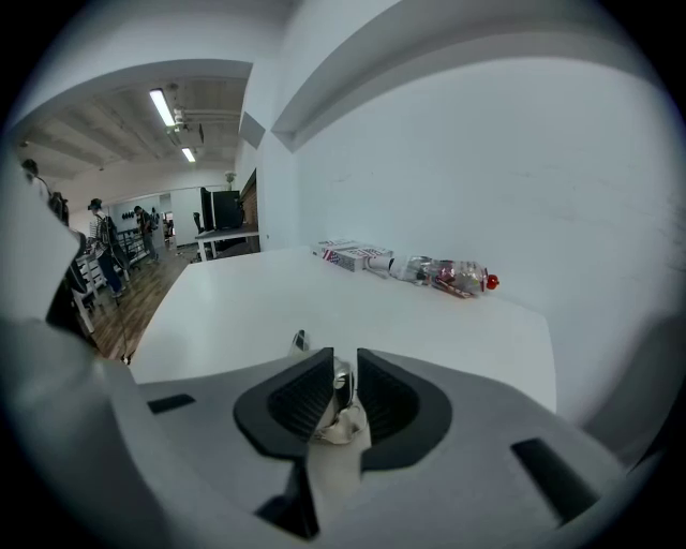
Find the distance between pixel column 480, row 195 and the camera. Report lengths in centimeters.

27.0 cm

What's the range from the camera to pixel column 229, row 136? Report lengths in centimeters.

303.5 cm

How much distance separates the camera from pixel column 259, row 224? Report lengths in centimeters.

125.0 cm

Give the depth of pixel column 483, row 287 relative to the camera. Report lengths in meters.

0.260 m

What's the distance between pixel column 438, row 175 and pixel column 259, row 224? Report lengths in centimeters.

132.7 cm

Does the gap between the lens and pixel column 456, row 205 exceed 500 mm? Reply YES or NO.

NO

